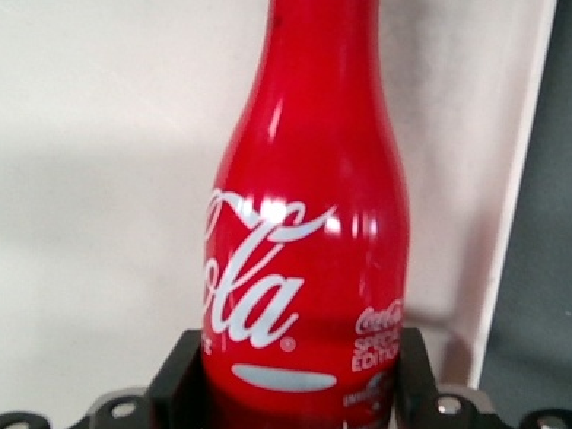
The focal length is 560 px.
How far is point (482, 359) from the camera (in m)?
0.171
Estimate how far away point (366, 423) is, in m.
0.126
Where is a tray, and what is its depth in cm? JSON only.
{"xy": [47, 105], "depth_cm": 19.1}
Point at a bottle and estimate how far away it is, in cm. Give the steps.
Pixel: (305, 237)
Endpoints: (210, 199), (407, 208)
Size in pixels = √((407 − 210)² + (208 − 199)²) = 197 px
Real size ≈ 4.5 cm
Distance from the camera = focal length × real size ÷ size in pixels = 560 × 4.5 ÷ 197 = 12.8 cm
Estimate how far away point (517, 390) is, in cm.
17.0
